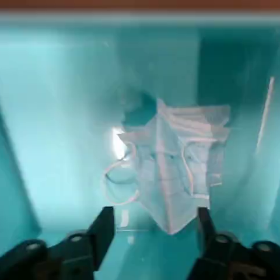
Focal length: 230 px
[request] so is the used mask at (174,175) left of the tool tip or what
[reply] No
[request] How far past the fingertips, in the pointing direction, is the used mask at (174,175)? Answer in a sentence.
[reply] For the fingertips to be even with the used mask at (174,175), the arm must advance 0.061 meters.
